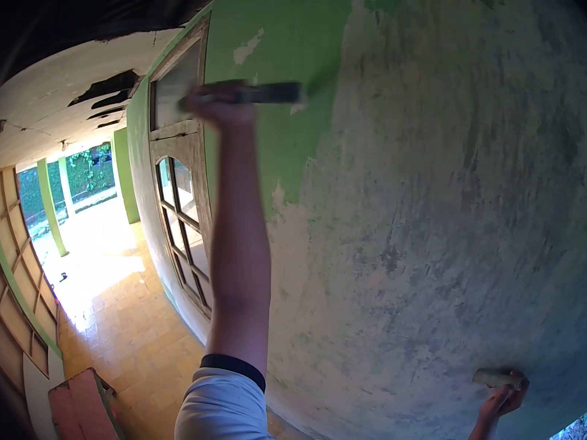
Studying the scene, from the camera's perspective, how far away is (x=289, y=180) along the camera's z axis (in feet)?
1.295

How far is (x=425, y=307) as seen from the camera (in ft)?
0.929

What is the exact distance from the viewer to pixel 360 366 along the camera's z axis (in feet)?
1.413

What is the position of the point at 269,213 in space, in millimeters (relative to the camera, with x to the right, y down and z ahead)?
(-50, -13, 462)

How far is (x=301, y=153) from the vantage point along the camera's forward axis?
359 mm

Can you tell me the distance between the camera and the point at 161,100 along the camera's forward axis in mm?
864

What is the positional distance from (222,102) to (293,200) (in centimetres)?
21.0

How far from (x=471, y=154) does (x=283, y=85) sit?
0.285 metres

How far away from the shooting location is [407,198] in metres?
0.263

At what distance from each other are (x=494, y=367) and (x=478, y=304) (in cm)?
15.4

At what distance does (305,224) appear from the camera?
15.90 inches

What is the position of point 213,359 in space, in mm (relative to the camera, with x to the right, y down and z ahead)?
(-100, 164, 220)

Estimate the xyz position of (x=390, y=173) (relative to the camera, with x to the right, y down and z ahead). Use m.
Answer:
(0.124, -0.062, 0.269)

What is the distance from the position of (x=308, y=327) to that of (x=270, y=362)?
1.465ft

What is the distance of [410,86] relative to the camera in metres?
0.212

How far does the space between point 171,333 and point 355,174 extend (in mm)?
2554

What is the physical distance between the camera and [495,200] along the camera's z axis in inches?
7.13
